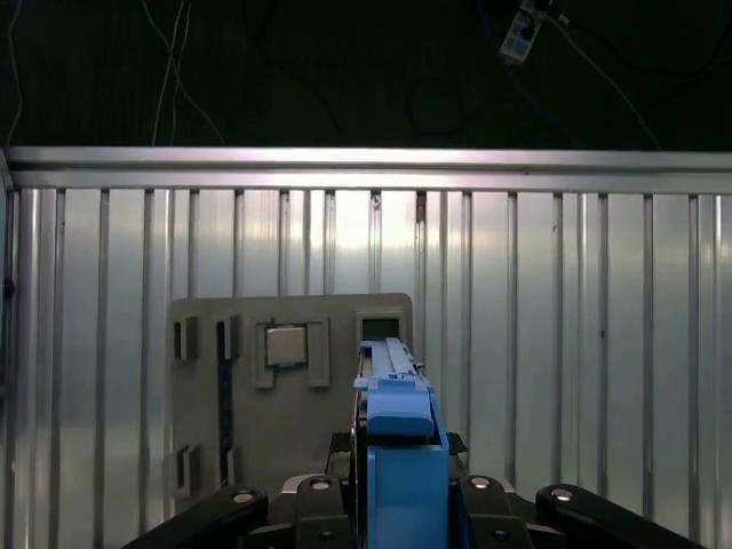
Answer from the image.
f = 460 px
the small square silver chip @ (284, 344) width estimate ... 3.2 centimetres
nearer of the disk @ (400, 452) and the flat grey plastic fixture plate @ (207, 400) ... the disk
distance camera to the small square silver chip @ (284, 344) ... 37.8 centimetres
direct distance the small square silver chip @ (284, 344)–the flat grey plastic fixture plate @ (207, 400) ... 8.4 centimetres
